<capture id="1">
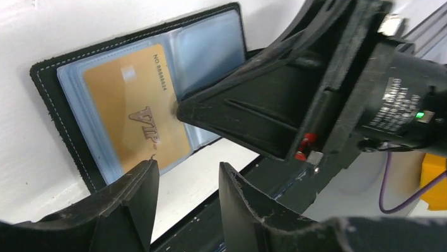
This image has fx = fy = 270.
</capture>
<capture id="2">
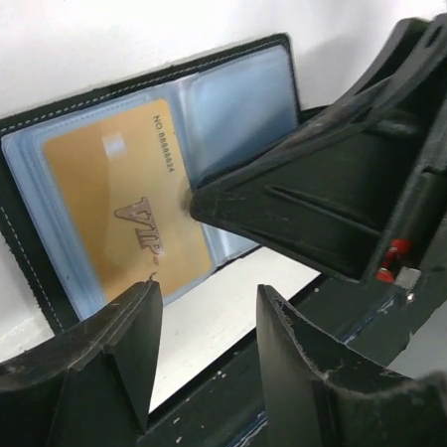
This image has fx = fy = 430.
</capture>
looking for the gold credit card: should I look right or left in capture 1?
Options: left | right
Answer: left
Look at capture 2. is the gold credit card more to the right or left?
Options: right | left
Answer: left
